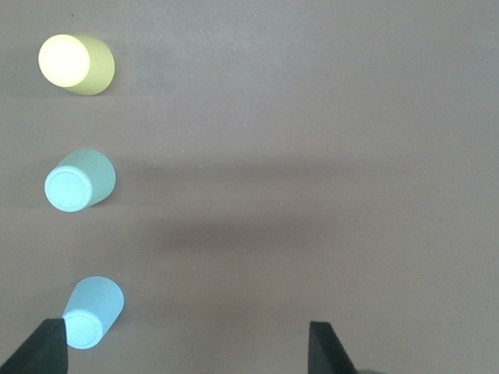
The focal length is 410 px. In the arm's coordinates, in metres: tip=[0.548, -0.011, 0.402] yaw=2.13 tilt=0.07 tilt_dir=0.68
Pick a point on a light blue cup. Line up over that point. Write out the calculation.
Light blue cup: at (81, 182)
Going straight down, the gripper lands at: (205, 171)
Error right in the image ≈ -0.144 m
Error up in the image ≈ 0.002 m
Image right, in the arm's axes = (cos(yaw), sin(yaw)) = (cos(2.13), sin(2.13)) = (-0.531, 0.848)
Image up, in the arm's axes = (-sin(yaw), cos(yaw)) = (-0.848, -0.531)
Move = error right · image right + error up · image up = -0.144 · (-0.531, 0.848) + 0.002 · (-0.848, -0.531) = (0.075, -0.123) m
New position = tip + move = (0.548, -0.011) + (0.075, -0.123) = (0.623, -0.134) m
Distance to move = √(0.075² + (-0.123)²) = 0.144 m
Already lined up (within 0.02 m)? 0.144 ≥ 0.02, so no
